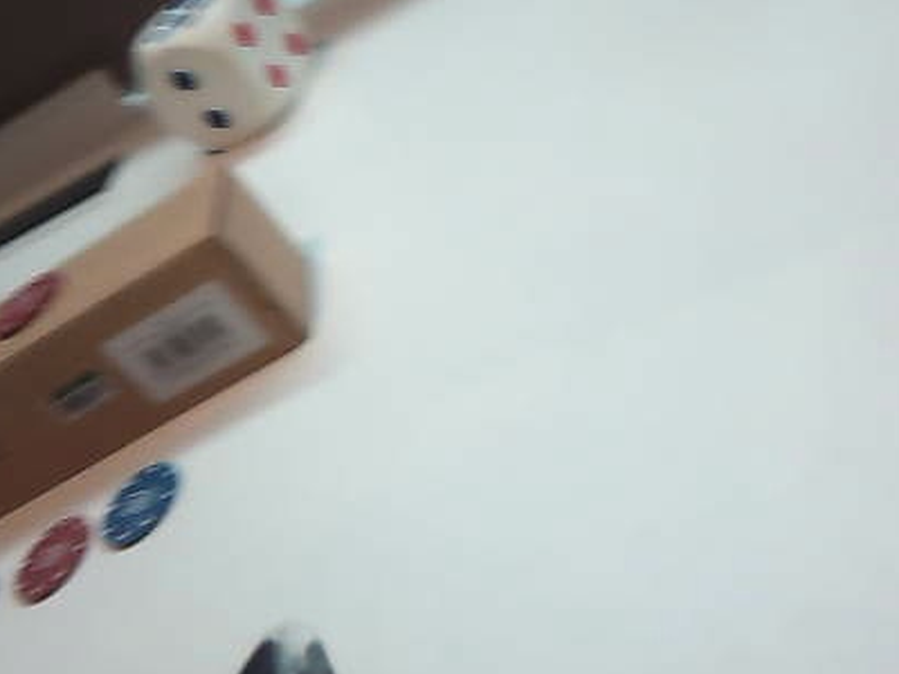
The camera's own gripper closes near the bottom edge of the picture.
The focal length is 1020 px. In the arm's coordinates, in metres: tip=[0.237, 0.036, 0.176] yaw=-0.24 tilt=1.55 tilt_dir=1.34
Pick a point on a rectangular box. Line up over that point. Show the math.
Rectangular box: pixel (189, 295)
Going straight down, the gripper lands: below the image
Offset right in the image: about -0.155 m
Offset up in the image: about 0.281 m
Image right, in the arm's axes = (cos(yaw), sin(yaw)) = (cos(-0.24), sin(-0.24)) = (0.971, -0.238)
Image up, in the arm's axes = (-sin(yaw), cos(yaw)) = (0.238, 0.971)
Move = offset right * image right + offset up * image up = -0.155 * (0.971, -0.238) + 0.281 * (0.238, 0.971) = (-0.084, 0.310) m
Goal = tip + move = (0.237, 0.036) + (-0.084, 0.310) = (0.153, 0.346) m
Length of the move = sqrt((-0.084)^2 + 0.310^2) = 0.321 m
Lined up already (within 0.02 m)? 0.321 >= 0.02, so no
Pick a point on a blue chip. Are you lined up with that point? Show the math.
Blue chip: pixel (140, 506)
Going straight down, the gripper lands: below the image
Offset right in the image: about -0.210 m
Offset up in the image: about 0.232 m
Image right, in the arm's axes = (cos(yaw), sin(yaw)) = (cos(-0.24), sin(-0.24)) = (0.971, -0.238)
Image up, in the arm's axes = (-sin(yaw), cos(yaw)) = (0.238, 0.971)
Move = offset right * image right + offset up * image up = -0.210 * (0.971, -0.238) + 0.232 * (0.238, 0.971) = (-0.149, 0.275) m
Goal = tip + move = (0.237, 0.036) + (-0.149, 0.275) = (0.088, 0.311) m
Length of the move = sqrt((-0.149)^2 + 0.275^2) = 0.313 m
Lined up (within 0.02 m)? 0.313 >= 0.02, so no
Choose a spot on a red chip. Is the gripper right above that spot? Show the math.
Red chip: pixel (55, 553)
Going straight down, the gripper lands: below the image
Offset right in the image: about -0.255 m
Offset up in the image: about 0.228 m
Image right, in the arm's axes = (cos(yaw), sin(yaw)) = (cos(-0.24), sin(-0.24)) = (0.971, -0.238)
Image up, in the arm's axes = (-sin(yaw), cos(yaw)) = (0.238, 0.971)
Move = offset right * image right + offset up * image up = -0.255 * (0.971, -0.238) + 0.228 * (0.238, 0.971) = (-0.193, 0.282) m
Goal = tip + move = (0.237, 0.036) + (-0.193, 0.282) = (0.044, 0.318) m
Length of the move = sqrt((-0.193)^2 + 0.282^2) = 0.342 m
Lined up (within 0.02 m)? 0.342 >= 0.02, so no
